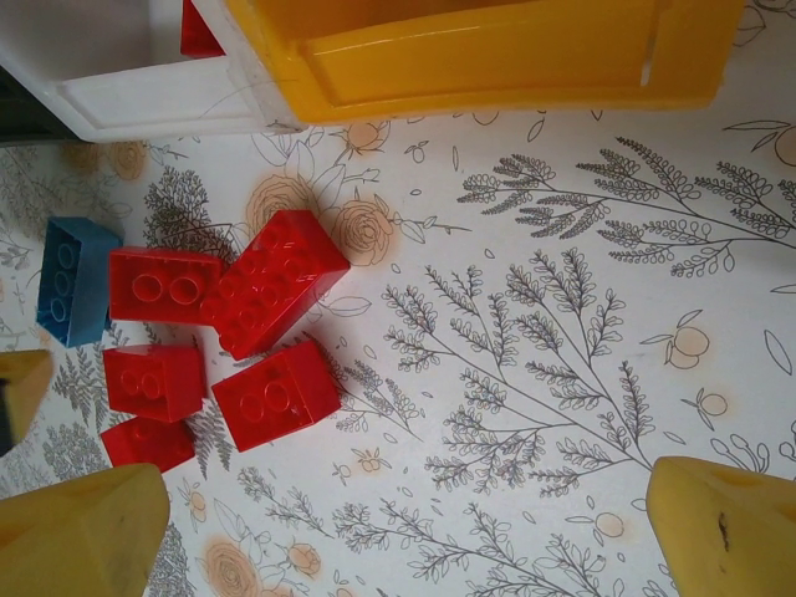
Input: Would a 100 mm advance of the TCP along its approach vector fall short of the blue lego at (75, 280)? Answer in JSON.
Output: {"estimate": true}
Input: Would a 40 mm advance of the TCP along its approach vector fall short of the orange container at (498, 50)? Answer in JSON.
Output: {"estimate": true}
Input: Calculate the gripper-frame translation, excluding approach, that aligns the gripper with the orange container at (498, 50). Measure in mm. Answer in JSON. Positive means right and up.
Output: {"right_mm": 24, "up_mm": 77}
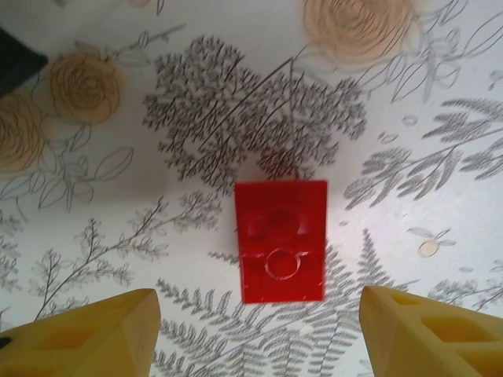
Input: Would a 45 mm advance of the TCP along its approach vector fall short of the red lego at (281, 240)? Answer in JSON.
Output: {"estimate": false}
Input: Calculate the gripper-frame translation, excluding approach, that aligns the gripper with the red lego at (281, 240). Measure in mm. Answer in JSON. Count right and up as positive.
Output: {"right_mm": 8, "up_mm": 8}
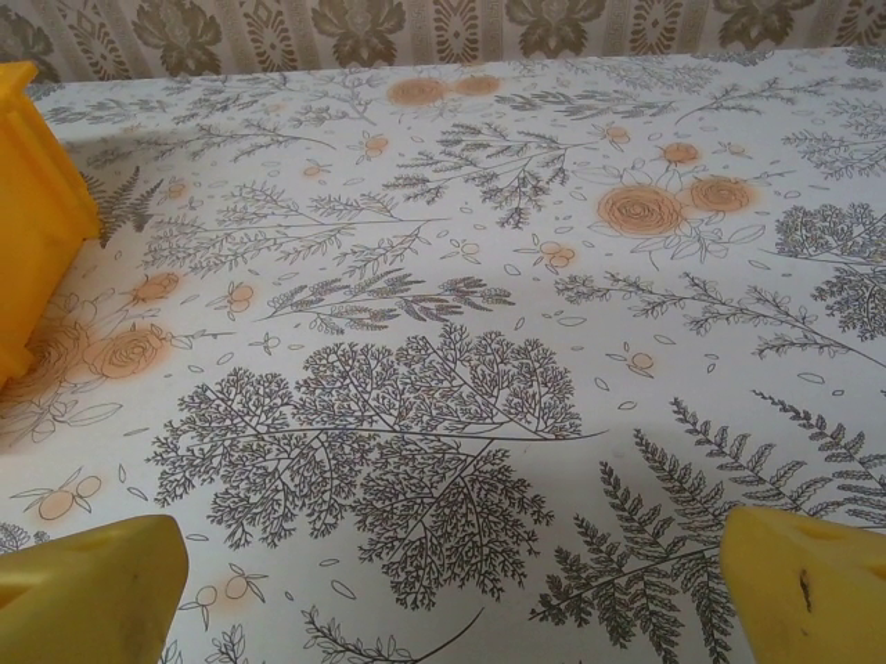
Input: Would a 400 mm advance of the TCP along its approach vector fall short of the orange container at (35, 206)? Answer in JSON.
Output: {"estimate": false}
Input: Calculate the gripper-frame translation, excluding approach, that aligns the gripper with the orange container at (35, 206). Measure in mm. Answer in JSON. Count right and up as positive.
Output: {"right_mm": -183, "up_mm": 22}
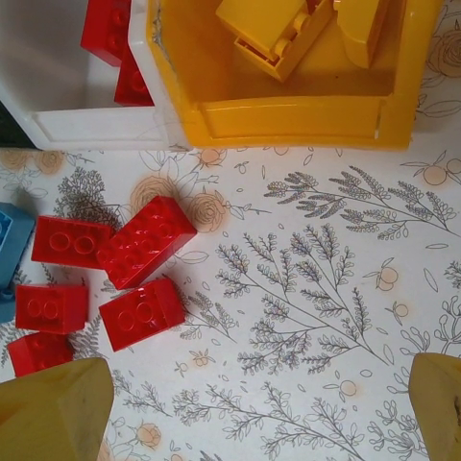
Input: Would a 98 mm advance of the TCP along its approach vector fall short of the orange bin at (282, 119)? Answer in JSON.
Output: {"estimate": true}
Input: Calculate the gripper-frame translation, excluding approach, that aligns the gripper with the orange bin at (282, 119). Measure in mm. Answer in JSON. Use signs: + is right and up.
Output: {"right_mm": 13, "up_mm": 42}
